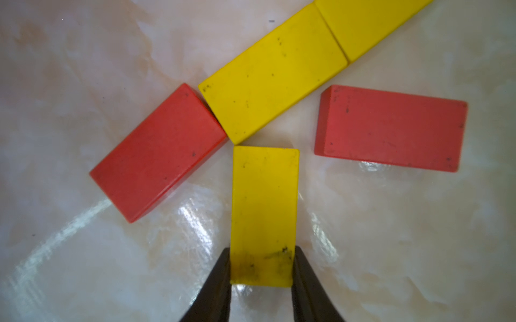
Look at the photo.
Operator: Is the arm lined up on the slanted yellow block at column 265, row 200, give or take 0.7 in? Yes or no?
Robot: No
